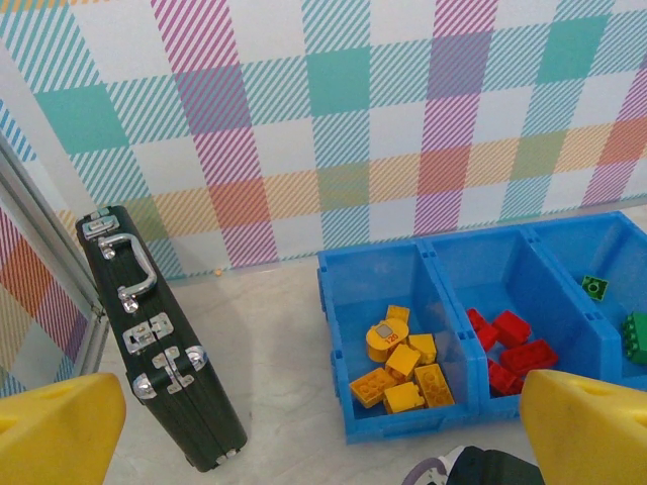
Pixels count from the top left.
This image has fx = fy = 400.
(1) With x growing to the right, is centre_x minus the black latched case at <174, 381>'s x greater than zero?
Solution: yes
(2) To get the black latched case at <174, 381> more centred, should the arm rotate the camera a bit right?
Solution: no
